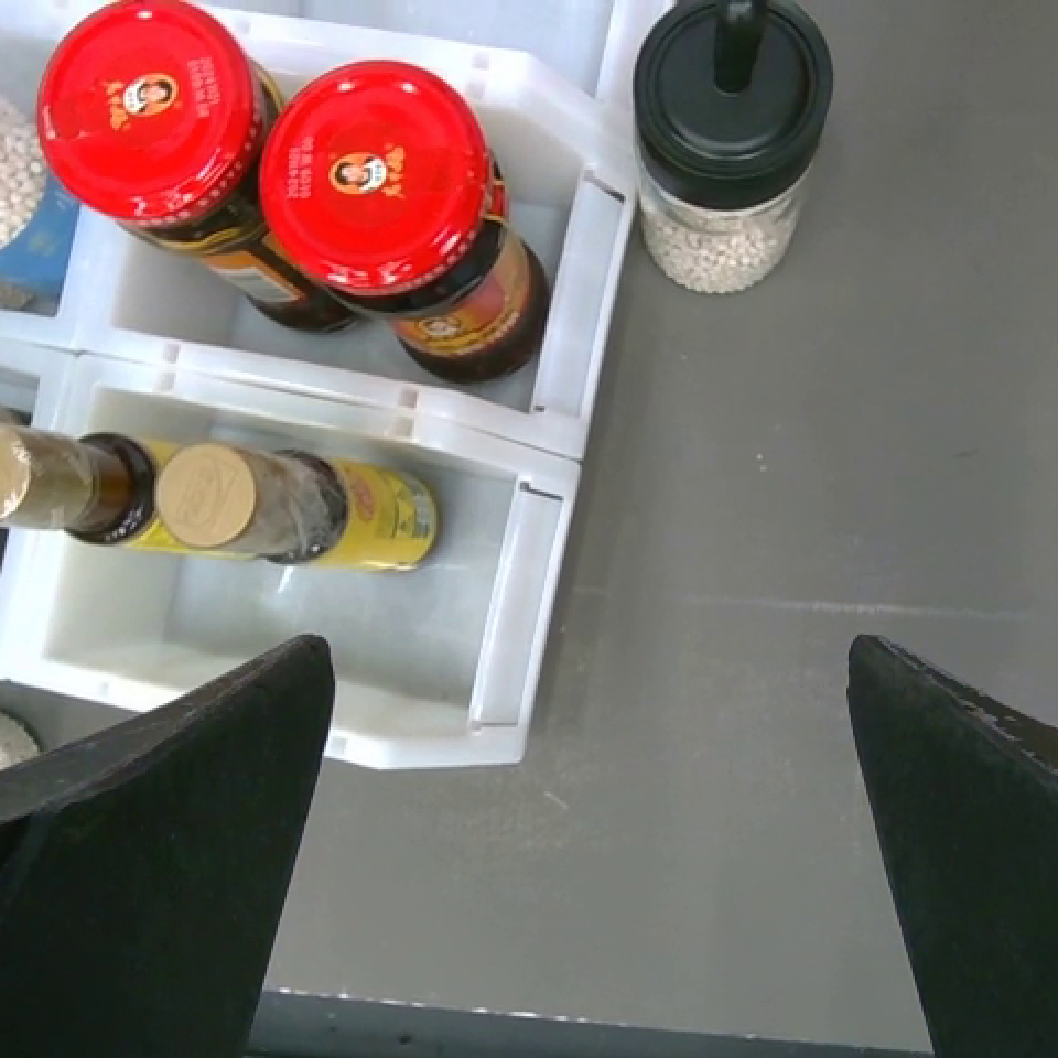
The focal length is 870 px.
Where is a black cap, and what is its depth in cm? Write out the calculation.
Location: (730, 71)
Edge pixels: (635, 104), (827, 104)
Apparent size = 827 − 635 = 192 px
True size ≈ 5.8 cm
Depth = focal length × true size / apparent size = 870 × 5.8 / 192 = 26.3 cm
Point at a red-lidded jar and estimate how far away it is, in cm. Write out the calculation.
Location: (382, 181)
Edge pixels: (306, 272), (504, 185)
Apparent size = √((504 − 306)² + (272 − 185)²) = 216 px
True size ≈ 6.2 cm
Depth = focal length × true size / apparent size = 870 × 6.2 / 216 = 25.0 cm
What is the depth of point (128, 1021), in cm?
8.5
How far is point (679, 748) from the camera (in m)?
0.363
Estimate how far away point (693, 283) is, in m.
0.362
